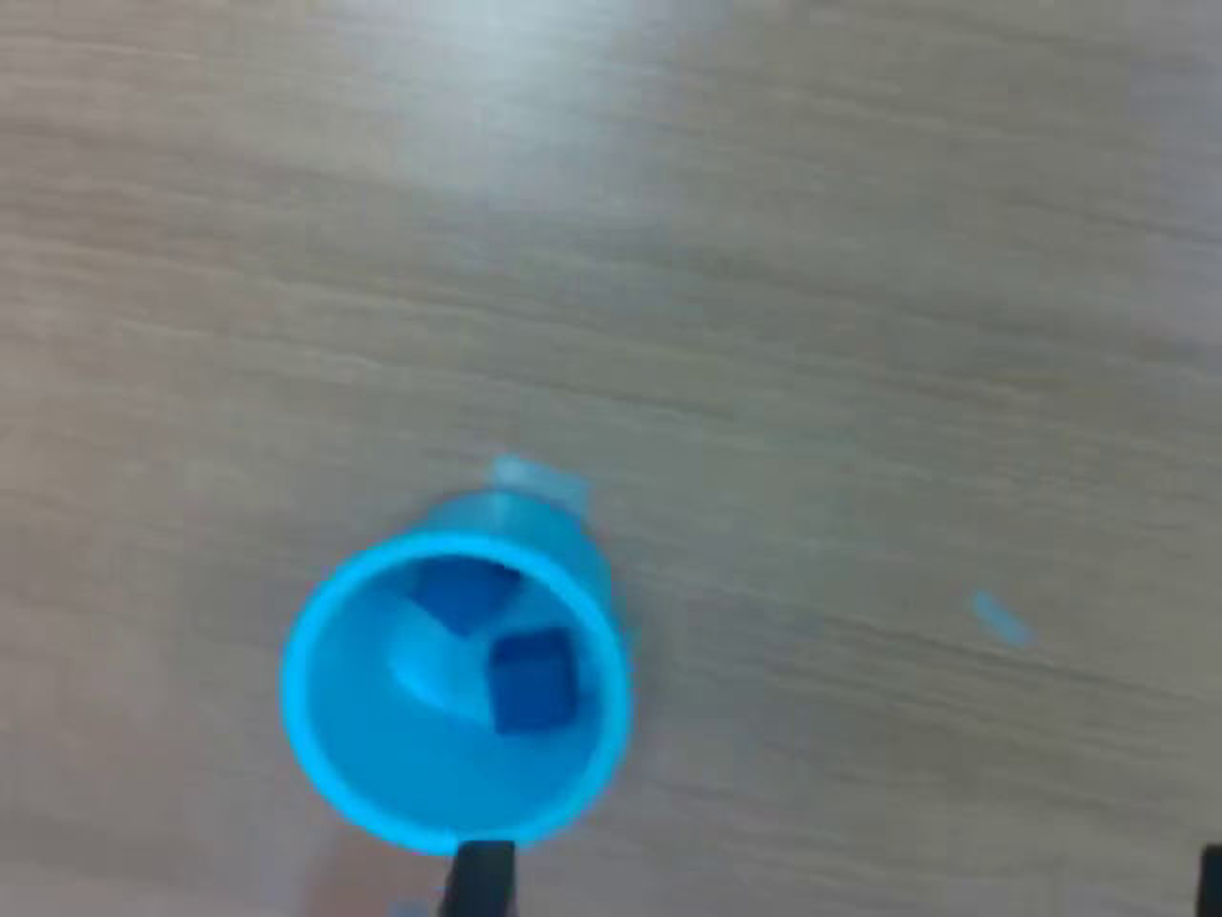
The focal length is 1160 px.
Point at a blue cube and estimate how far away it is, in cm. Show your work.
Position in the image: (531, 667)
Edges: (526, 633), (540, 729)
Apparent size = sqrt((540 - 526)**2 + (729 - 633)**2) = 97 px
True size ~ 3.1 cm
Distance from the camera = focal length * true size / apparent size = 1160 * 3.1 / 97 = 37.1 cm
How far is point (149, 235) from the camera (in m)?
0.37
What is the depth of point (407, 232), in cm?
36.9
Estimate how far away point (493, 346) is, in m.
0.38
